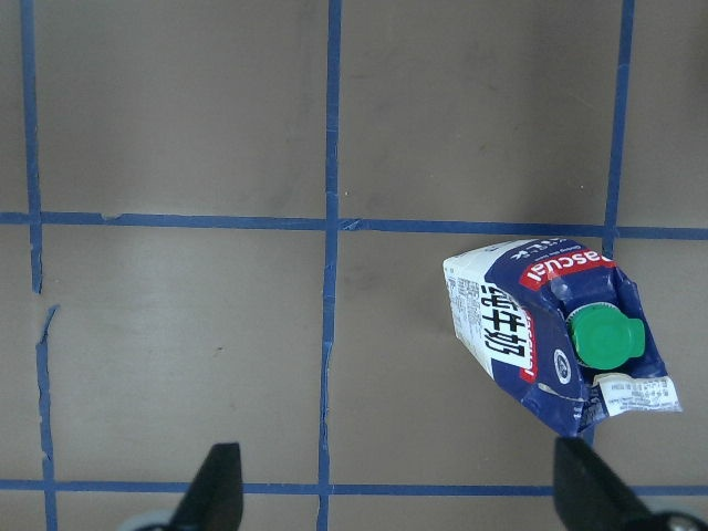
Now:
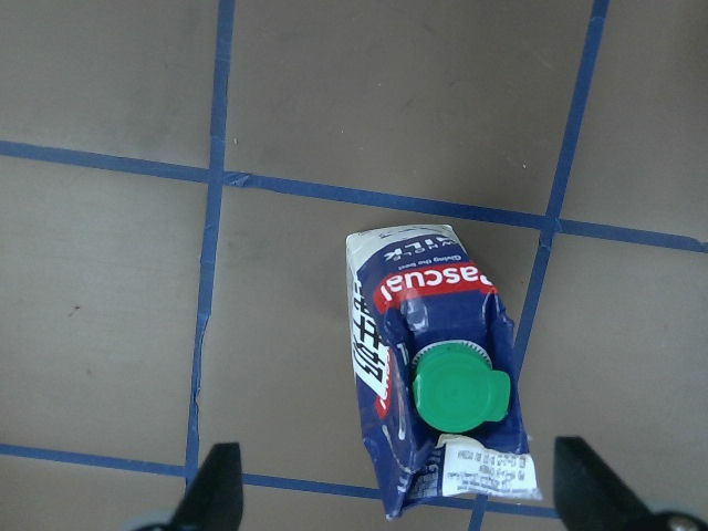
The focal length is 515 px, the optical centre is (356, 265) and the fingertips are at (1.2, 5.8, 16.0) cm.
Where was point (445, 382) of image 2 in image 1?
[596, 332]
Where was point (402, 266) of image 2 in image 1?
[536, 258]
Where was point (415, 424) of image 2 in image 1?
[580, 366]
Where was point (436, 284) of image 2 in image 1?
[570, 266]
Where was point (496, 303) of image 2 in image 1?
[618, 273]
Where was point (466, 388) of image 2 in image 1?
[612, 335]
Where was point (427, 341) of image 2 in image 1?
[574, 306]
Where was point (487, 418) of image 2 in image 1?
[631, 355]
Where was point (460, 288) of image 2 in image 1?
[589, 266]
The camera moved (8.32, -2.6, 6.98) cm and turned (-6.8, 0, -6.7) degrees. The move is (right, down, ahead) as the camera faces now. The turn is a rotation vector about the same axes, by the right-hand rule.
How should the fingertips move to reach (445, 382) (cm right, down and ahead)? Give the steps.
In image 1: (596, 332)
Lens distortion: small
With the camera's turn undone = (596, 332) rotated by (6.8, 0, 6.7) degrees = (587, 298)
Parallax in x = 587 - 445 = 142 px
Pixels from centre = 587 - 356 = 231 px
Depth = (focal length · move right - pixels from centre · move ahead) / parallax = (515 · 8.32 - 231 · 6.98) / 142 = (4284.8 - 1612.38) / 142 = 2672.42 / 142 = 18.8 cm
Right of the camera = (x - centre x) · depth / focal length = (445 - 356) · 18.8 / 515 = 3.2 cm
Down from the camera = (y - centre y) · depth / focal length = (382 - 265) · 18.8 / 515 = 4.3 cm
From the fingertips = (right, down, depth) - fingertips = (3.2, 4.3, 18.8) - (1.2, 5.8, 16.0) = (2.0, -1.5, 2.8) cm
If I closed now, would that point be between the fingertips? no
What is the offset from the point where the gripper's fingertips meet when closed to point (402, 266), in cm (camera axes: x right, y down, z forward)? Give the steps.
In image 1: (536, 258)
Lens distortion: small
With the camera's turn undone = (536, 258) rotated by (6.8, 0, 6.7) degrees = (540, 218)
Parallax in x = 540 - 402 = 138 px
Pixels from centre = 540 - 356 = 184 px
Depth = (focal length · move right - pixels from centre · move ahead) / parallax = (515 · 8.32 - 184 · 6.98) / 138 = (4284.8 - 1284.32) / 138 = 3000.48 / 138 = 21.7 cm
Right of the camera = (x - centre x) · depth / focal length = (402 - 356) · 21.7 / 515 = 1.9 cm
Down from the camera = (y - centre y) · depth / focal length = (266 - 265) · 21.7 / 515 = 0.0 cm
From the fingertips = (right, down, depth) - fingertips = (1.9, 0.0, 21.7) - (1.2, 5.8, 16.0) = (0.7, -5.8, 5.7) cm
If I closed now, would that point be between the fingertips? no
